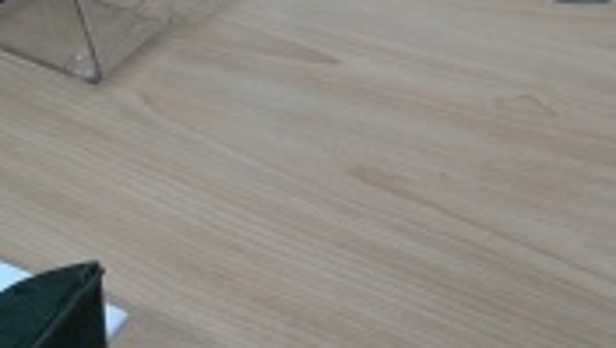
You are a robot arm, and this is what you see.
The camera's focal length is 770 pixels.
[INFO] which farther the spot at pixel <452, 300> vs the spot at pixel <29, 156>: spot at pixel <29, 156>
[INFO] point-to-point distance the spot at pixel <452, 300>–the spot at pixel <44, 19> (centimetres): 22.4
[INFO] the spot at pixel <40, 135> z distance from camera (centimetres): 28.2
[INFO] greater camera distance (the spot at pixel <44, 19>, the spot at pixel <315, 149>): spot at pixel <44, 19>
[INFO] the spot at pixel <29, 268> distance from viewpoint (centimetres): 23.2
